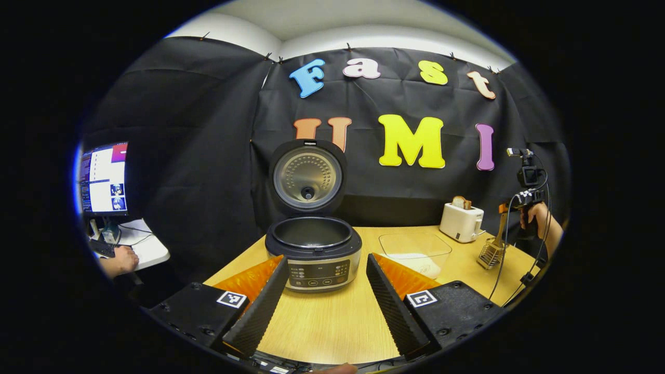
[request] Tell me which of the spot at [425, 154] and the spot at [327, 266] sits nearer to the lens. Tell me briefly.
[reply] Closer: the spot at [327, 266]
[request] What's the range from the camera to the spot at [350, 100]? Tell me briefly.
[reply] Roughly 75 cm from the viewpoint.
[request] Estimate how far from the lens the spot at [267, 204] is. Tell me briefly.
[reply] Depth: 89 cm.
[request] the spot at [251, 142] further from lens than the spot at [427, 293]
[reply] yes
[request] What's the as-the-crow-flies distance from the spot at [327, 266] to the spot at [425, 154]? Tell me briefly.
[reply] Straight line: 67 cm.
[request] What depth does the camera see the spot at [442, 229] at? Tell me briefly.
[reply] 61 cm from the camera.
